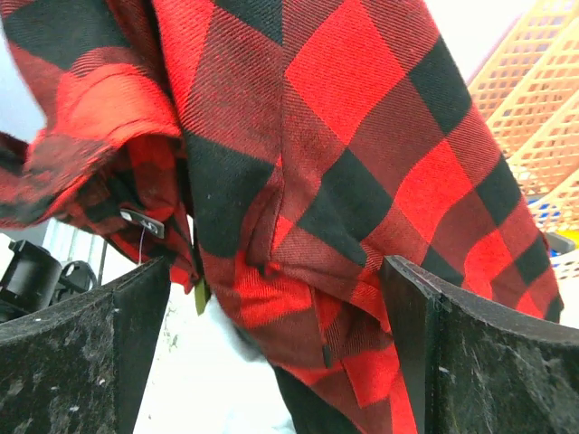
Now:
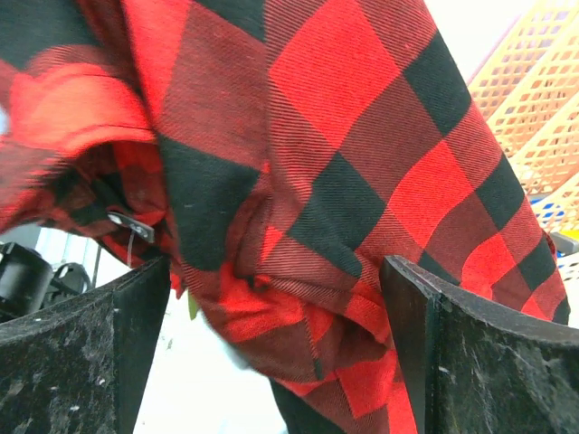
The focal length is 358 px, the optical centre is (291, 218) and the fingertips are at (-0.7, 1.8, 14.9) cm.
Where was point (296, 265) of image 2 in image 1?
[305, 254]
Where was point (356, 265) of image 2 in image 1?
[361, 254]
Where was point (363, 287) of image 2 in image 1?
[368, 275]
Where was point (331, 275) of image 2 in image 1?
[338, 263]
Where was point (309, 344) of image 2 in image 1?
[318, 331]
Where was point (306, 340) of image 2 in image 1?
[315, 327]
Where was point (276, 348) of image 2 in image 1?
[286, 334]
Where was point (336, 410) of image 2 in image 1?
[342, 399]
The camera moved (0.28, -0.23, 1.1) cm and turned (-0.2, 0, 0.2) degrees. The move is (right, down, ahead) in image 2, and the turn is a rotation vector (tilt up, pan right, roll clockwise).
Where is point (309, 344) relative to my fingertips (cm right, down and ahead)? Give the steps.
Match in image 1: (318, 331)
Lens distortion: small
Corrected for the turn = (318, 331) rotated by (0.2, 0, -0.2) degrees = (318, 330)
Shift in y = 330 - 344 = -14 px
Pixels from centre = 330 - 218 = 112 px
Depth = (focal length · move down - pixels from centre · move ahead) / shift = (358 · (-0.23) - 112 · 1.1) / (-14) = (-82.34 - 123.2) / (-14) = -205.54 / (-14) = 14.7 cm
Right of the camera = (x - centre x) · depth / focal length = (309 - 291) · 14.7 / 358 = 0.7 cm
Down from the camera = (y - centre y) · depth / focal length = (344 - 218) · 14.7 / 358 = 5.2 cm
From the fingertips = (right, down, depth) - fingertips = (0.7, 5.2, 14.7) - (-0.7, 1.8, 14.9) = (1.4, 3.4, -0.2) cm
Between the fingers? no
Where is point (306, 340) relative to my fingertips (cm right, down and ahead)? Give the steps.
Match in image 1: (315, 327)
Lens distortion: small
Corrected for the turn = (315, 327) rotated by (0.2, 0, -0.2) degrees = (315, 326)
Shift in y = 326 - 340 = -14 px
Pixels from centre = 326 - 218 = 108 px
Depth = (focal length · move down - pixels from centre · move ahead) / shift = (358 · (-0.23) - 108 · 1.1) / (-14) = (-82.34 - 118.8) / (-14) = -201.14 / (-14) = 14.4 cm
Right of the camera = (x - centre x) · depth / focal length = (306 - 291) · 14.4 / 358 = 0.6 cm
Down from the camera = (y - centre y) · depth / focal length = (340 - 218) · 14.4 / 358 = 4.9 cm
From the fingertips = (right, down, depth) - fingertips = (0.6, 4.9, 14.4) - (-0.7, 1.8, 14.9) = (1.3, 3.1, -0.5) cm
Between the fingers? maybe
